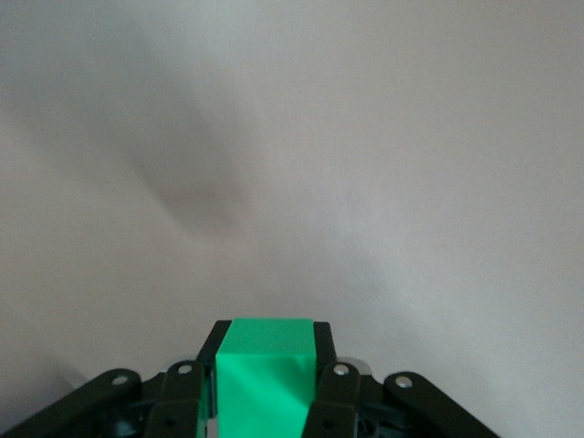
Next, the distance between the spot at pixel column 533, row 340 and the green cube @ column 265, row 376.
approximately 277 mm
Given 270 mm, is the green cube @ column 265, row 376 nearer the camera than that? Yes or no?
yes
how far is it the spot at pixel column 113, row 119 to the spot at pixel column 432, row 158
approximately 205 mm
